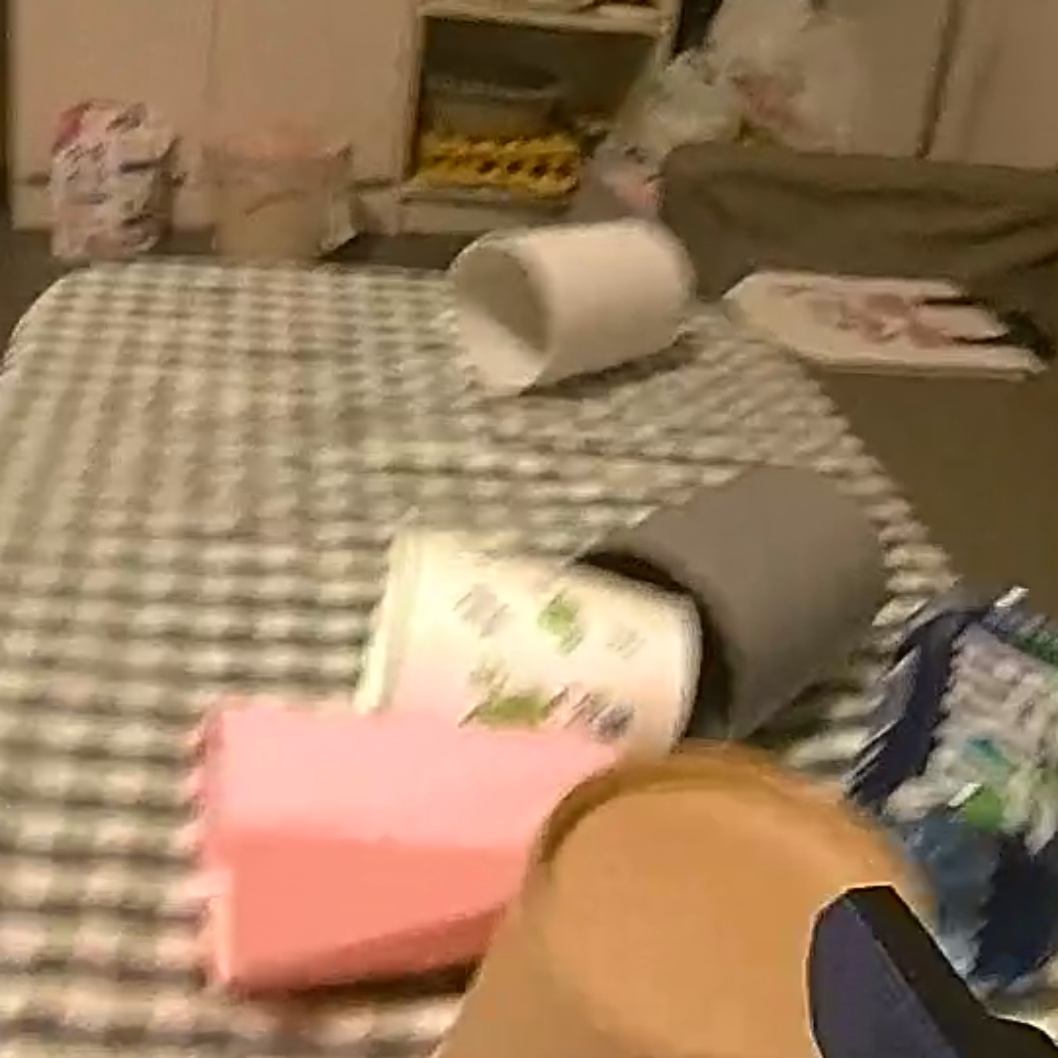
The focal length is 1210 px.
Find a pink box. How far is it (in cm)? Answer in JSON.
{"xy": [362, 845], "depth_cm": 24.3}
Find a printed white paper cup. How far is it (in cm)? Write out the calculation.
Position in the image: (472, 634)
Edge pixels: (373, 616), (699, 670)
Span in pixels = sqrt((699 - 373)^2 + (670 - 616)^2) = 330 px
True span: about 8.7 cm
Distance = focal length * true span / span in pixels = 1210 * 8.7 / 330 = 31.9 cm
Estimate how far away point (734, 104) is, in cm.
205.7
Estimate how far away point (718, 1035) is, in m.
0.176
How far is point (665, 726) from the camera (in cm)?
30.7
